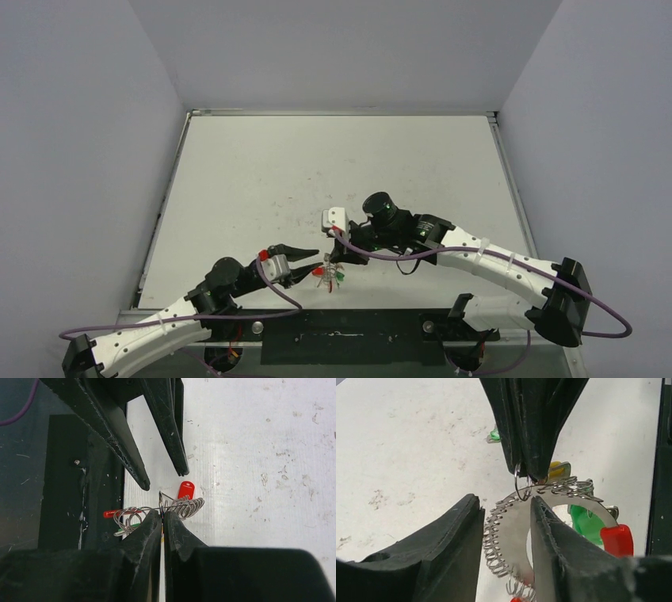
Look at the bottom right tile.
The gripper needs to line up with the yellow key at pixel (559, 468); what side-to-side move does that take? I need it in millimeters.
Just about 30 mm to the right.
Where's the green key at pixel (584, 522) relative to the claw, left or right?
From what I can see, right.
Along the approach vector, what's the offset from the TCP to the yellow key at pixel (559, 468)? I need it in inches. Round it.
Close to 1 in.
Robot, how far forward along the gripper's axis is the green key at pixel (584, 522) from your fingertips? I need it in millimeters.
About 6 mm, forward only.
